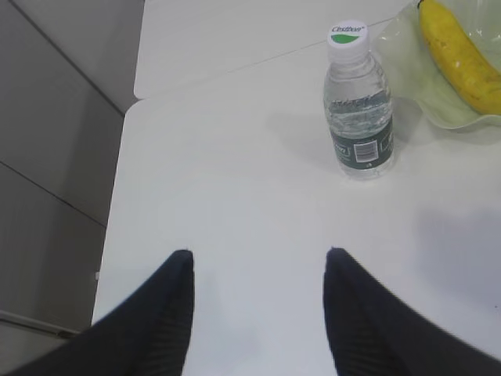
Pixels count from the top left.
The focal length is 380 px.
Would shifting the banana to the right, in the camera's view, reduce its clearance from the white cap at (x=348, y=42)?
No.
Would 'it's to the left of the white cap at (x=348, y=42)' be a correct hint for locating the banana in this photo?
No.
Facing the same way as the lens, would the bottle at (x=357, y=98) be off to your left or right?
Right.
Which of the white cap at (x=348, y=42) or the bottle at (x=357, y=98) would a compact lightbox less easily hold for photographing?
The bottle.
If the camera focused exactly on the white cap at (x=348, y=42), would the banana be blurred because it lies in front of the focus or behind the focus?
Behind the focus.
